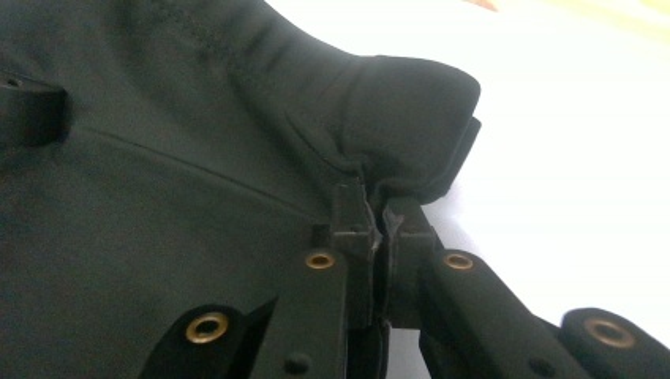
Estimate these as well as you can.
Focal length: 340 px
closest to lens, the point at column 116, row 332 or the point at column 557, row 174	the point at column 116, row 332
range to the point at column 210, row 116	0.117 metres
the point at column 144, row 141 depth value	0.115 metres
